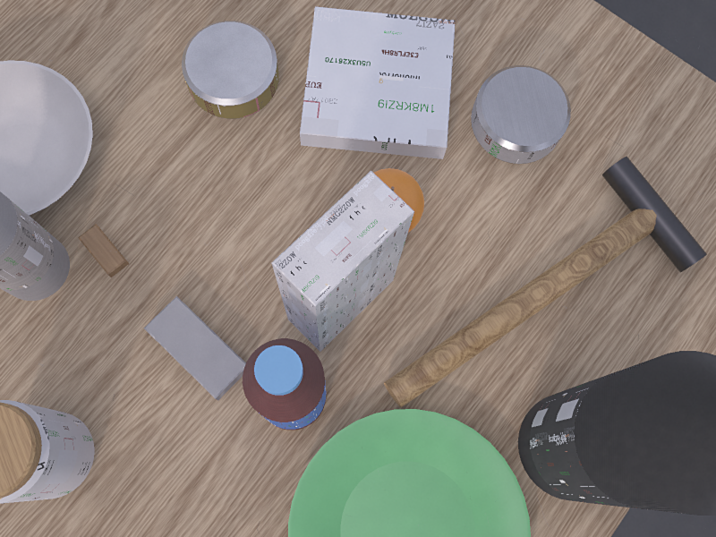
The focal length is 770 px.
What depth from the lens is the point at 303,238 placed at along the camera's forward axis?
488 millimetres

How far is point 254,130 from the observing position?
707 mm

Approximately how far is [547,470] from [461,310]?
0.521 feet

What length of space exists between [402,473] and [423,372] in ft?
0.277

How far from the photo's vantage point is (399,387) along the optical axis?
0.625 metres

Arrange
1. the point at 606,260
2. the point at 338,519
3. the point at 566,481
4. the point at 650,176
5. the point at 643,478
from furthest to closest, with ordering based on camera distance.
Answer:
1. the point at 650,176
2. the point at 606,260
3. the point at 338,519
4. the point at 566,481
5. the point at 643,478

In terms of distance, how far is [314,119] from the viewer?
683 mm

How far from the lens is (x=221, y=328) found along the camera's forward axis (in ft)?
2.162

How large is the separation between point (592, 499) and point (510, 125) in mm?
322

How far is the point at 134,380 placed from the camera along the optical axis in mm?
645

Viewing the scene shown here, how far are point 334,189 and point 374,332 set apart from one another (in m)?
0.135

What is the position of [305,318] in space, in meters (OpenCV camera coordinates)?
(-0.038, 0.036, 0.560)

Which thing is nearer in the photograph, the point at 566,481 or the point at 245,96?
the point at 566,481

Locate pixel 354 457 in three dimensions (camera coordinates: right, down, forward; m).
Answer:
(-0.003, 0.153, 0.624)

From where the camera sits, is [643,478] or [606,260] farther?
[606,260]

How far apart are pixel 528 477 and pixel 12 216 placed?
1.472 feet

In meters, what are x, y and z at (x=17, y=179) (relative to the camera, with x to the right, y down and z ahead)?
(-0.302, -0.079, 0.684)

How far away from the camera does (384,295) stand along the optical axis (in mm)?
671

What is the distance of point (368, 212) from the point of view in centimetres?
49.3

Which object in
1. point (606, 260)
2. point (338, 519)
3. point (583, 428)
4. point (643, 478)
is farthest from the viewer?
point (606, 260)

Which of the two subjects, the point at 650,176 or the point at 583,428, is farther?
the point at 650,176

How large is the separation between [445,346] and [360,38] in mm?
292

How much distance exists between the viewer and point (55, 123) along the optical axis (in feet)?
2.284
